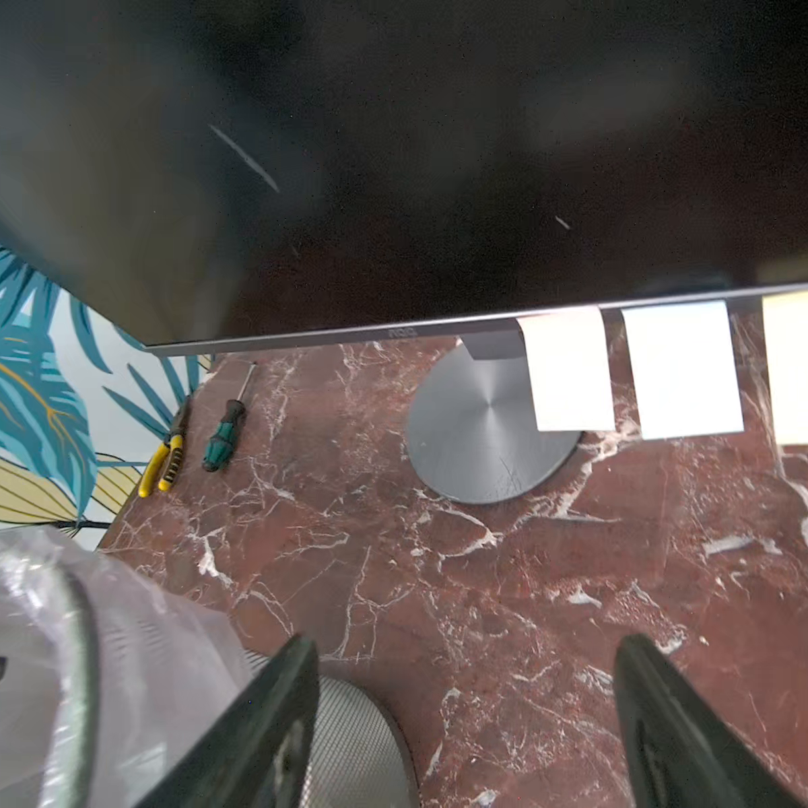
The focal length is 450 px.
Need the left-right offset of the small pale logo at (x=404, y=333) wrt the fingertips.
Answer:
left by 4.6 centimetres
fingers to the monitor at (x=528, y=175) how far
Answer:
18.6 centimetres
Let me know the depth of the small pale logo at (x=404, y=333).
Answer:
33.2 centimetres
